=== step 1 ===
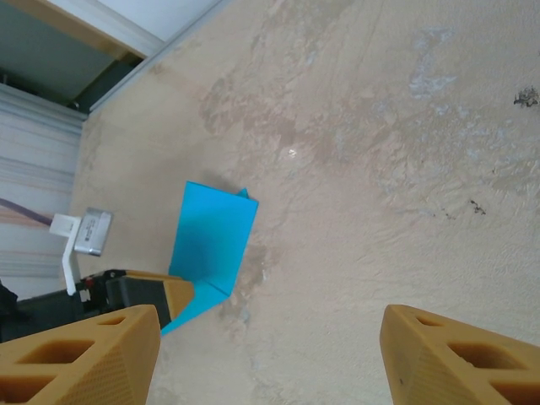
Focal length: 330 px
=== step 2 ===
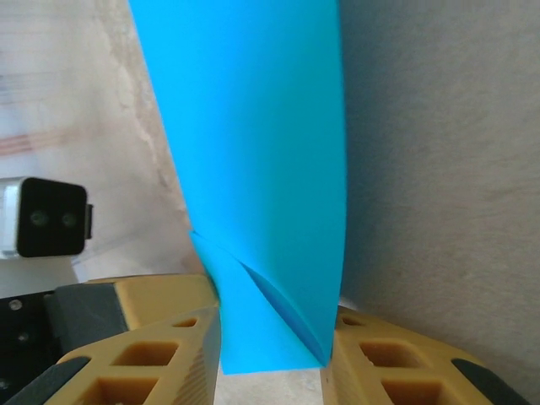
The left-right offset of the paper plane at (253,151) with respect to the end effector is 0.5 cm left.
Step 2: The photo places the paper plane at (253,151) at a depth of 9.0 cm.
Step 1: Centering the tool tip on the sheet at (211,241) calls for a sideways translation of 6.5 cm left.
